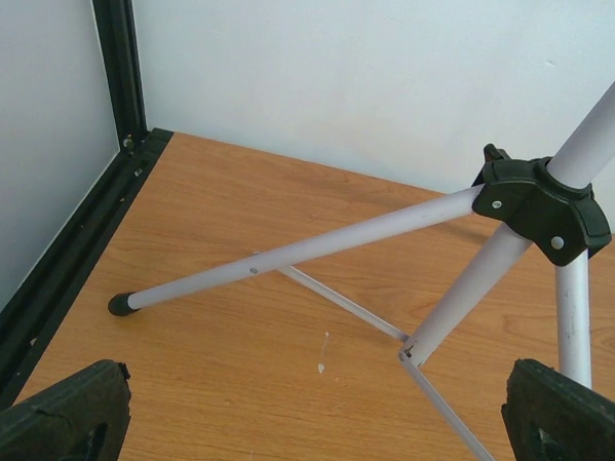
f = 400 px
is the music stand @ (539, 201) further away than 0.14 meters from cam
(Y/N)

Y

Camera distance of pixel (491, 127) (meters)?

0.494 meters

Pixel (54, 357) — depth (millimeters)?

313 millimeters

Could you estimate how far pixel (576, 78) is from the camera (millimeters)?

439 millimeters

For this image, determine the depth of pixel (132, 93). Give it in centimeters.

50.3 centimeters

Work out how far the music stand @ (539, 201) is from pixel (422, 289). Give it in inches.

10.5 inches

